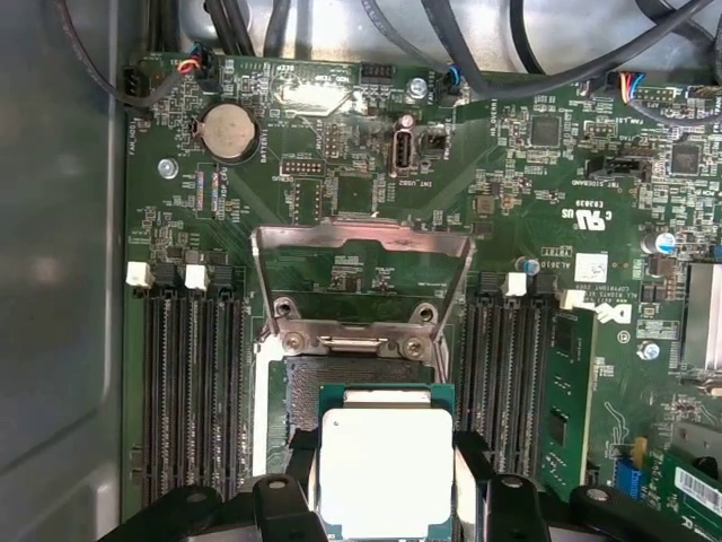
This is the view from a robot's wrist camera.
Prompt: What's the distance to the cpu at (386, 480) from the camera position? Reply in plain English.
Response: The cpu at (386, 480) lies at roughly 13.7 centimeters from the camera.

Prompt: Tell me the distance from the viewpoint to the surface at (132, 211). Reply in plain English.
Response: From the lens, the surface at (132, 211) is about 17.3 centimeters away.

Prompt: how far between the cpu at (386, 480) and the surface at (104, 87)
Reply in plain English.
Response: In the real scene, the cpu at (386, 480) and the surface at (104, 87) are separated by 15.5 centimeters, point to point.

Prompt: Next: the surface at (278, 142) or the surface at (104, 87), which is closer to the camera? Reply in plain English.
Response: Out of the surface at (278, 142) and the surface at (104, 87), closest to the camera is the surface at (104, 87).

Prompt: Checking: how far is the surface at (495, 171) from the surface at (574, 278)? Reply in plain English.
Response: distance from the surface at (495, 171) to the surface at (574, 278) is roughly 5.4 centimeters

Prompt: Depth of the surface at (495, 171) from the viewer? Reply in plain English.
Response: In camera coordinates, the surface at (495, 171) has a depth of 17.7 centimeters.

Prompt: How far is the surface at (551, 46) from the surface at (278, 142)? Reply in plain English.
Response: From the surface at (551, 46) to the surface at (278, 142) it is 12.3 centimeters.

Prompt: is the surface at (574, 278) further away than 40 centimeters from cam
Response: No.

